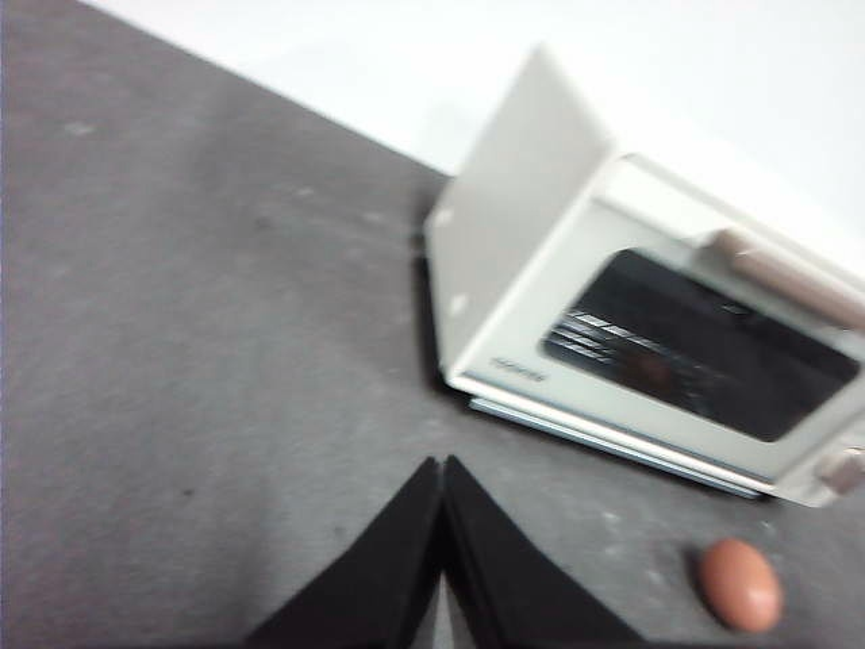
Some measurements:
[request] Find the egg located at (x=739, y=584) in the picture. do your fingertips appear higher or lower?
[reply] higher
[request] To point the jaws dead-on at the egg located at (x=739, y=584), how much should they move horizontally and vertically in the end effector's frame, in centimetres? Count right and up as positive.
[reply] +18.8, -22.1
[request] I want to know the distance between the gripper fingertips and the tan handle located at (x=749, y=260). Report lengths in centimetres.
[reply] 25.8
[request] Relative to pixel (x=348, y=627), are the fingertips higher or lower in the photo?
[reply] higher
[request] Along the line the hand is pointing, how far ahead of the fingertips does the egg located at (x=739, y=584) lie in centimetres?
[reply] 20.4
